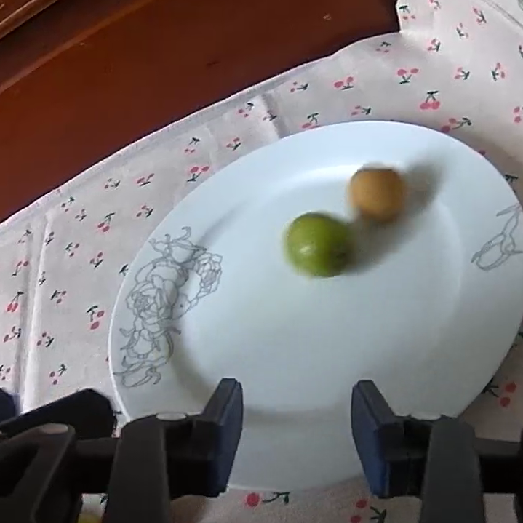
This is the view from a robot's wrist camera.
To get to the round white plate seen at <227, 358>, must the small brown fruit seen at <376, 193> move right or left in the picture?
left
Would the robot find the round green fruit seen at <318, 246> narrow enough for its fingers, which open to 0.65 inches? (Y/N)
N
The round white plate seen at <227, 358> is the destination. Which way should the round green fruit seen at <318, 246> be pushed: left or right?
left
